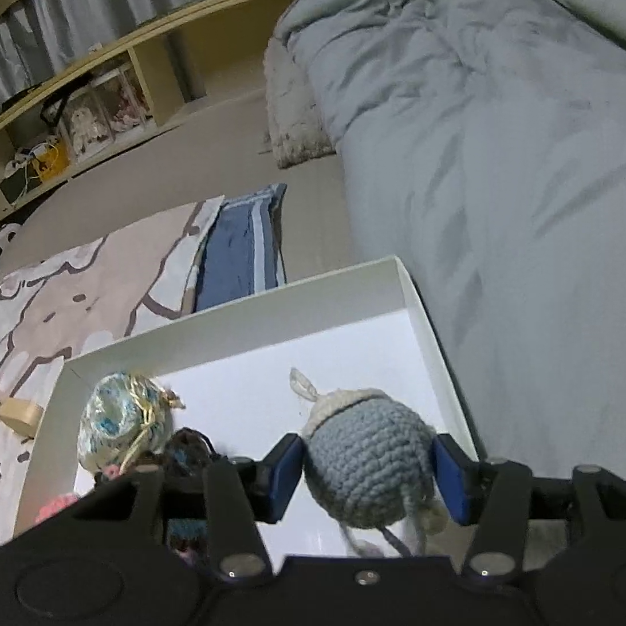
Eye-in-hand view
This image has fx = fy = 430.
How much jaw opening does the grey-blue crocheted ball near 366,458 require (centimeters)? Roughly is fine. Approx. 4cm
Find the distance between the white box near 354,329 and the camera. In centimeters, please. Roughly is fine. Approx. 33cm
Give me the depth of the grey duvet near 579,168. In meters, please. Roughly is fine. Approx. 0.19m
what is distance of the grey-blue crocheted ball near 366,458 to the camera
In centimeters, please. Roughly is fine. Approx. 12cm
